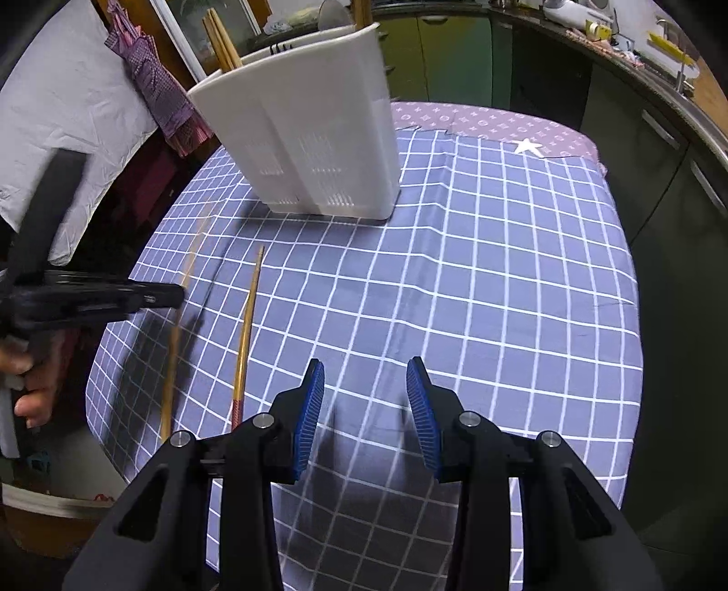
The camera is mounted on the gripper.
So how far away from us is pixel (477, 291) in this picture? (in mm) Leave out the unit.
Answer: 192
So how far away from us is pixel (181, 386) in this picture? (in mm) Leave out the unit.
Answer: 212
So how far away from us is pixel (395, 166) in this picture? (in mm) Leave out the unit.
Answer: 217
